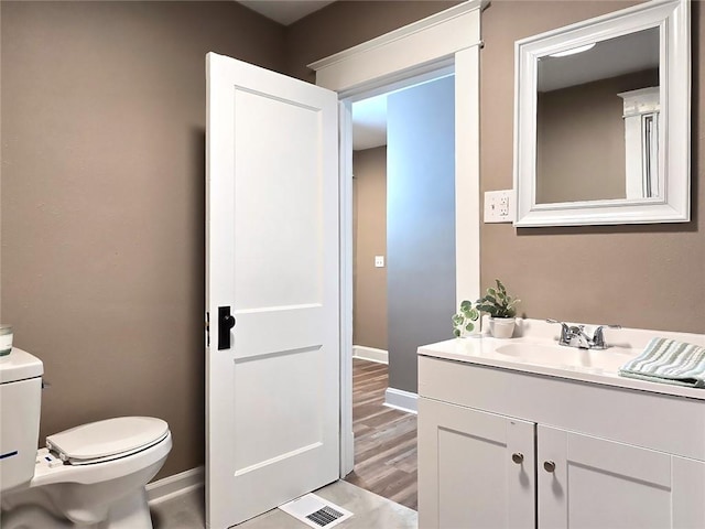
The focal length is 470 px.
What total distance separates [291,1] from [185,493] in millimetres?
2520

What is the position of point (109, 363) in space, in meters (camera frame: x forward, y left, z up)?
(1.99, 1.04, -0.42)

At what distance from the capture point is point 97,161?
6.42ft

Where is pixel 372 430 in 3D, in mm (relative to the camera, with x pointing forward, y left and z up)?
(3154, -138, -1124)

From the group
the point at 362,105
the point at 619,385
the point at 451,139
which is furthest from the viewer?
the point at 362,105

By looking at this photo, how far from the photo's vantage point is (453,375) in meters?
1.48

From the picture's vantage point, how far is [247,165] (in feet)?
6.74

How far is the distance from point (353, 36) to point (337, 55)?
118 mm

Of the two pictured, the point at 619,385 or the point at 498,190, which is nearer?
the point at 619,385

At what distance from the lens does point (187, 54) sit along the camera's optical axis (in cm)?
225

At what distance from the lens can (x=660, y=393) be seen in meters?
1.13

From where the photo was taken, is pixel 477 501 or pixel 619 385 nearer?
pixel 619 385

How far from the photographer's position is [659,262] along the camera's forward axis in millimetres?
1510

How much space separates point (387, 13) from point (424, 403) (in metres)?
1.79

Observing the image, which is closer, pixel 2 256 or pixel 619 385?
pixel 619 385

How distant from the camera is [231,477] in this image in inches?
78.3

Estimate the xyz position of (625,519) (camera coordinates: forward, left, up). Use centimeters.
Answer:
(118, -69, -64)

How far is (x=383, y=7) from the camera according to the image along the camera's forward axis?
2.22m

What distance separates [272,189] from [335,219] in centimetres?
41

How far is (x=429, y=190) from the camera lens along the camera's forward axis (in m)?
3.38

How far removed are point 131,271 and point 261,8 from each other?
5.09ft

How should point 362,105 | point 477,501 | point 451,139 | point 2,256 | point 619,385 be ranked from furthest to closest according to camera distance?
point 362,105
point 451,139
point 2,256
point 477,501
point 619,385

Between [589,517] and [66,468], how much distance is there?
5.29ft
